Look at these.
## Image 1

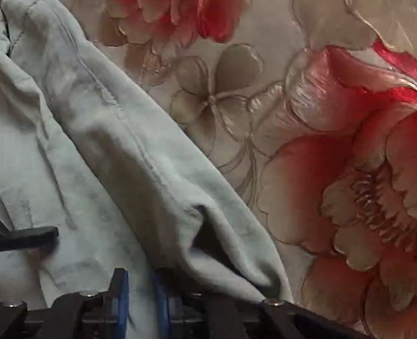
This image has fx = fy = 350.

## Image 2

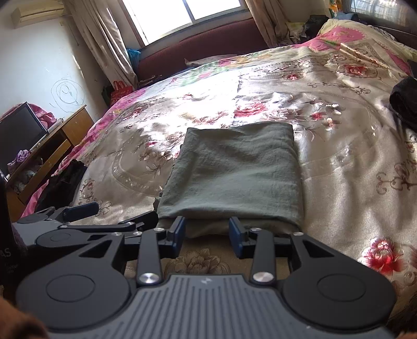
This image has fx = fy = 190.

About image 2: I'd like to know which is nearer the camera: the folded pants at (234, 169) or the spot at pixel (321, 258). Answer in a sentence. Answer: Looking at the folded pants at (234, 169) and the spot at pixel (321, 258), what sits nearer the lens is the spot at pixel (321, 258).
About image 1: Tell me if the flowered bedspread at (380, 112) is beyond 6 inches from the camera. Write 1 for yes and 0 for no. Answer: 0
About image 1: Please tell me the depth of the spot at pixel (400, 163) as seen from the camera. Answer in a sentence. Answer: The depth of the spot at pixel (400, 163) is 3.7 inches.
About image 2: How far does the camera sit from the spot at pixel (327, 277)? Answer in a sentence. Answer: Seen from the camera, the spot at pixel (327, 277) lies at a depth of 2.0 inches.
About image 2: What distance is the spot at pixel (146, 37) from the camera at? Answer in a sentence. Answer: The photo places the spot at pixel (146, 37) at a depth of 80.9 inches.
